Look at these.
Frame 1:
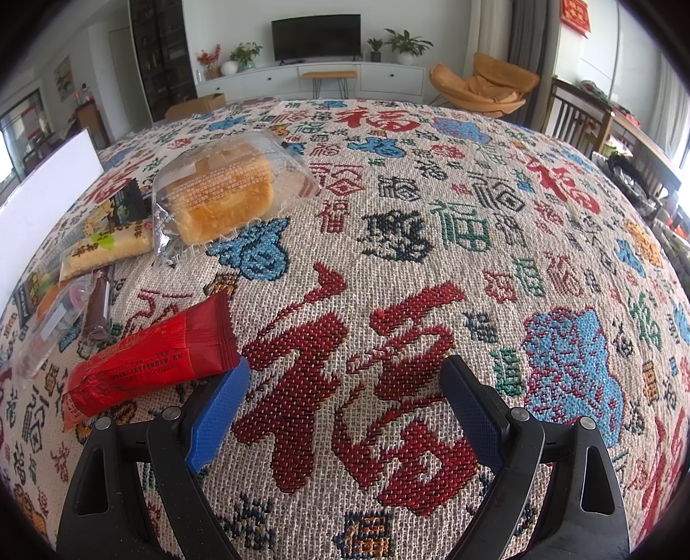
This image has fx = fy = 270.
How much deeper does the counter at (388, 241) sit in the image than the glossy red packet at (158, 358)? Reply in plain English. Around 0.082 m, I think.
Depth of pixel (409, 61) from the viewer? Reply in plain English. Close to 1.865 m.
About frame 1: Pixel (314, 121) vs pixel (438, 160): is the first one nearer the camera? no
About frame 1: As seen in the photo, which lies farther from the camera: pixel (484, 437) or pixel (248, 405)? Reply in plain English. It's pixel (248, 405).
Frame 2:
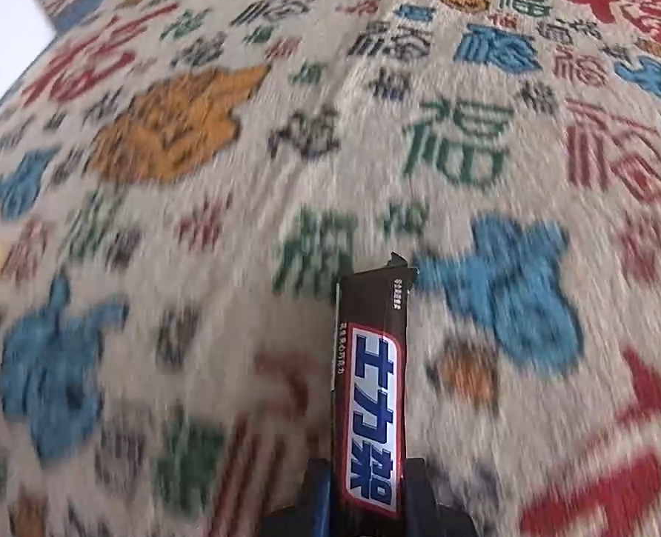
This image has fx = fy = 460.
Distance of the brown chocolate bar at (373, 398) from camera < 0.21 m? yes
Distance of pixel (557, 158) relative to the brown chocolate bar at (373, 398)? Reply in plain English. approx 0.131 m
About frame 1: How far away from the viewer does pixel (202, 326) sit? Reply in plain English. Approximately 0.096 m.
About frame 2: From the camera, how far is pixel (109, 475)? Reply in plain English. Around 0.131 m.
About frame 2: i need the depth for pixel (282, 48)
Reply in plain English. It's roughly 0.239 m from the lens.
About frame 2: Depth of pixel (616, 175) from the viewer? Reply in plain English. About 0.164 m from the camera.
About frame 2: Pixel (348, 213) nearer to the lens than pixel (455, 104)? yes
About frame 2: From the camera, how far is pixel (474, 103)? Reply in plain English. I'd estimate 0.193 m.
